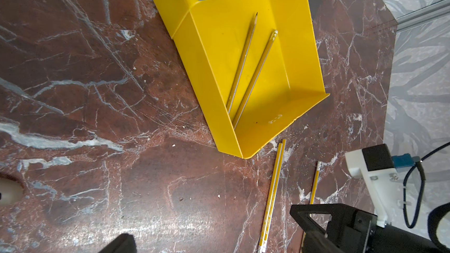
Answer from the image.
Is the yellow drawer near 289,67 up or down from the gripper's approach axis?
up
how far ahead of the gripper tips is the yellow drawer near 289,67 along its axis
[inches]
about 10.4 inches
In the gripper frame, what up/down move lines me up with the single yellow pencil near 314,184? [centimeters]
15.9 centimeters down
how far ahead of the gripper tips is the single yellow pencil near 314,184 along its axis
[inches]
about 9.4 inches
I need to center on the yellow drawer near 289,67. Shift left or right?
right
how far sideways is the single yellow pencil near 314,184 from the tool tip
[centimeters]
20.7 centimeters to the right
